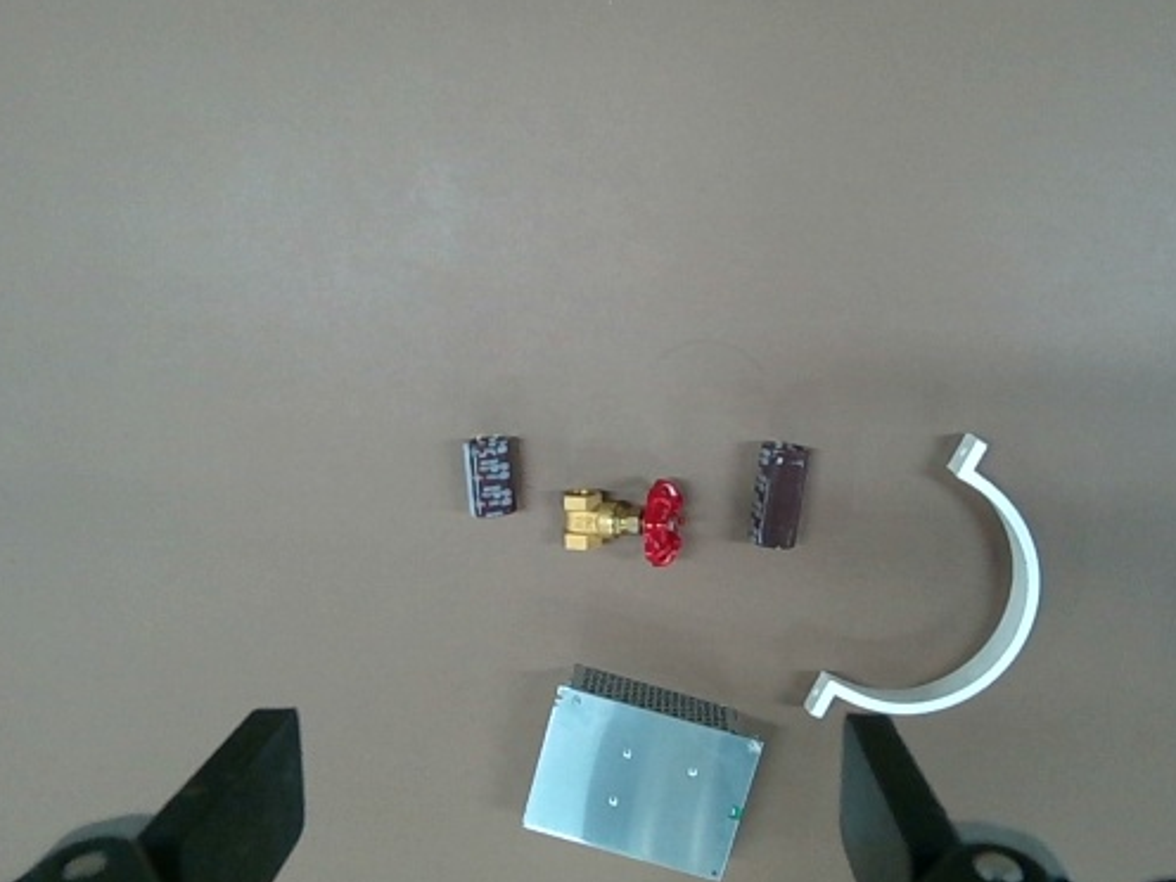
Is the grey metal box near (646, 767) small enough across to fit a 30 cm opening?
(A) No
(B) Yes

B

